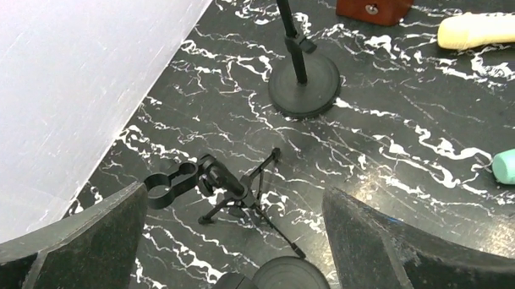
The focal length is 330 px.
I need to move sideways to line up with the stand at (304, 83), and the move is 105 mm right.
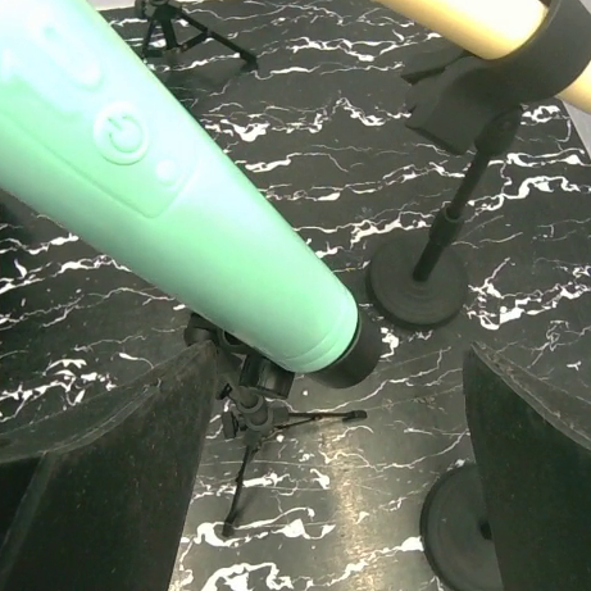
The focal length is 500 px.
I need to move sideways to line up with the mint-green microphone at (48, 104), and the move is 43 mm left.
